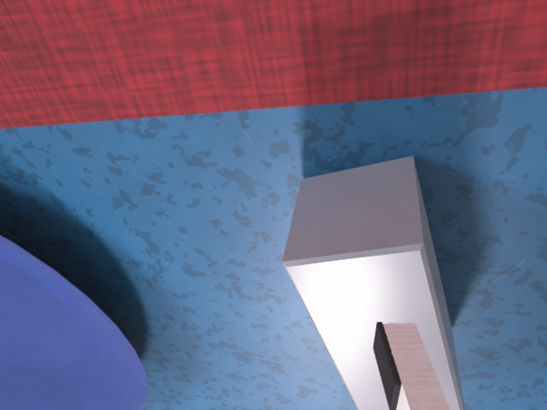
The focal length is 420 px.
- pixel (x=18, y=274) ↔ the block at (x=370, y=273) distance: 0.225 m
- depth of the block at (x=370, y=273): 0.132 m
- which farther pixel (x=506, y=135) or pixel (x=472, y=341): Pixel (x=472, y=341)
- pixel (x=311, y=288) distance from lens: 0.141 m
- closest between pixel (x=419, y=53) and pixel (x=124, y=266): Pixel (x=419, y=53)
